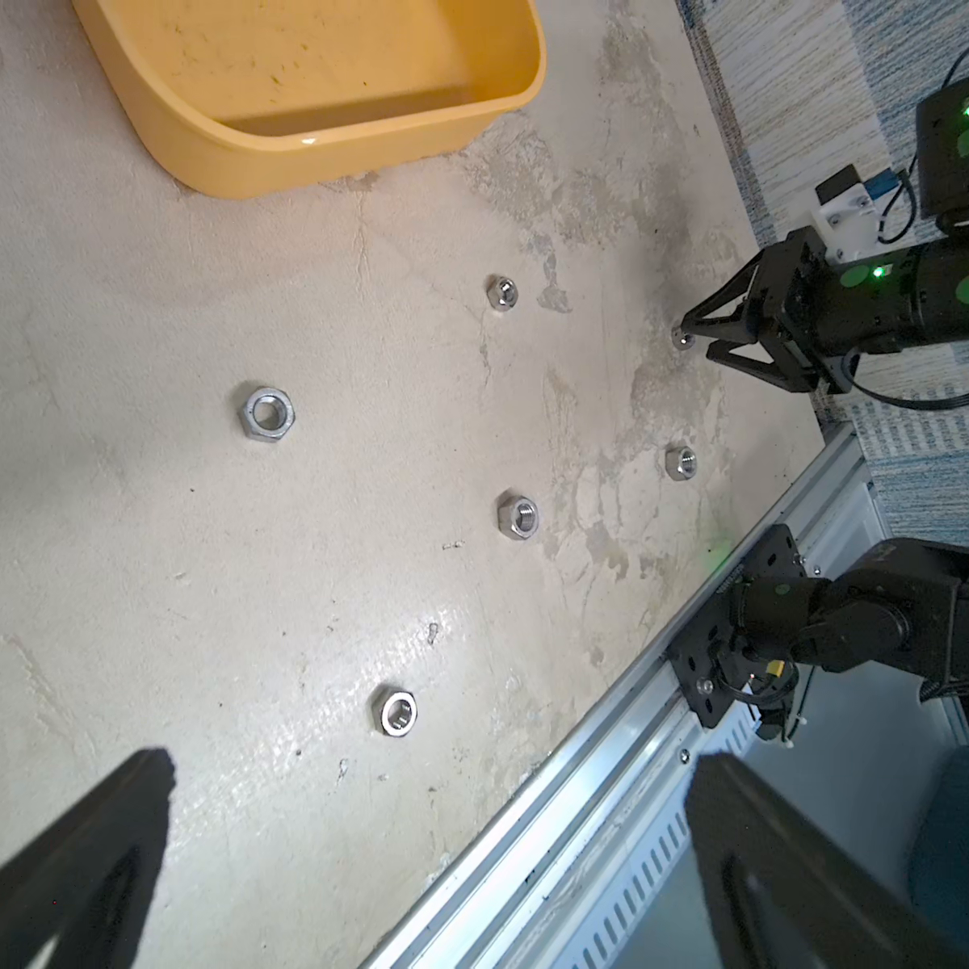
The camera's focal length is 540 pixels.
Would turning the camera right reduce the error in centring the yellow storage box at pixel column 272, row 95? no
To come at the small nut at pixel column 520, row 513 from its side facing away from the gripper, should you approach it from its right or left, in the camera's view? right
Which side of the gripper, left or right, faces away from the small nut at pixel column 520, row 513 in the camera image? left
